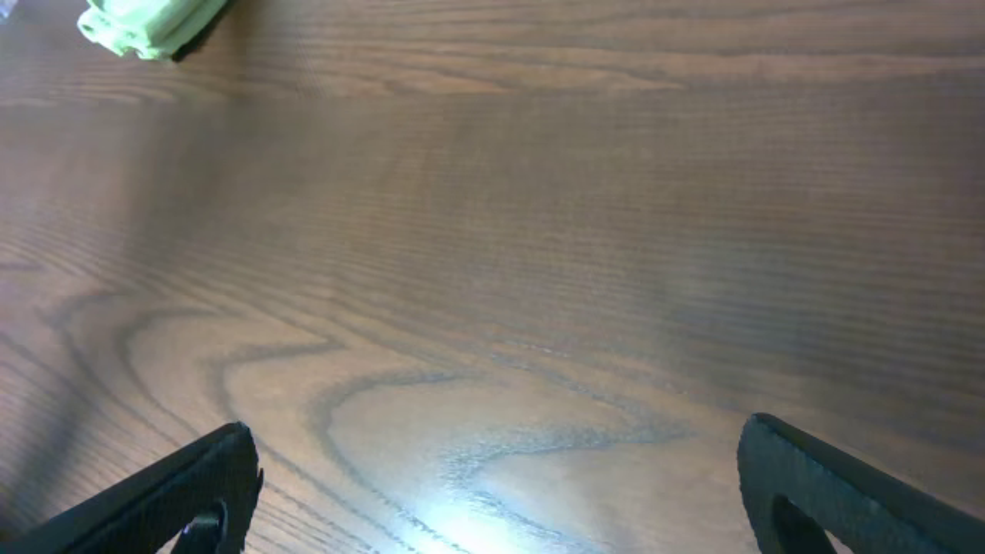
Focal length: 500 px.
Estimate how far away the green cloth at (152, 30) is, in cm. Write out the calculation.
Actual size: about 11.7 cm
Edge pixels: (80, 30), (200, 30)
Apparent size = 200 - 80 = 120 px
Distance from the camera = focal length * actual size / apparent size = 500 * 11.7 / 120 = 48.8 cm
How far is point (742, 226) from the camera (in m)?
0.24
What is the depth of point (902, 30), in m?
0.24
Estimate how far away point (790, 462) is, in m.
0.07
